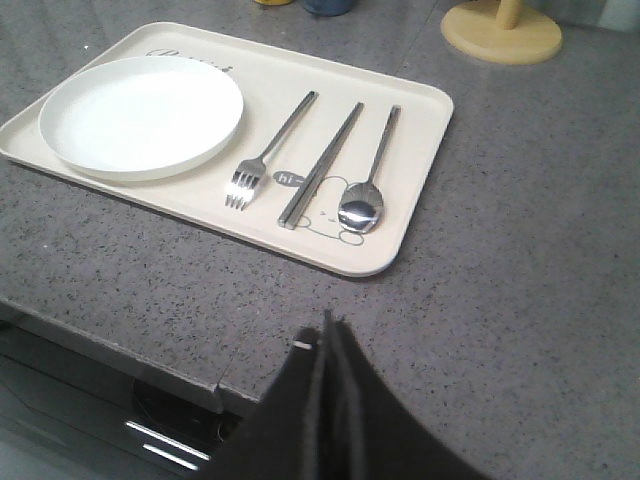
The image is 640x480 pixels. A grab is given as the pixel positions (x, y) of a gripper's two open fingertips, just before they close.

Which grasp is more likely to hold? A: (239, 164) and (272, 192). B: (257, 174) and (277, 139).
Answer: A

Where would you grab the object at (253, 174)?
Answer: [[263, 139], [290, 147]]

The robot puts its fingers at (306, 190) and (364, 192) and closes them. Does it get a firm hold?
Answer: No

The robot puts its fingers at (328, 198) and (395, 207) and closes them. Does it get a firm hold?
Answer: Yes

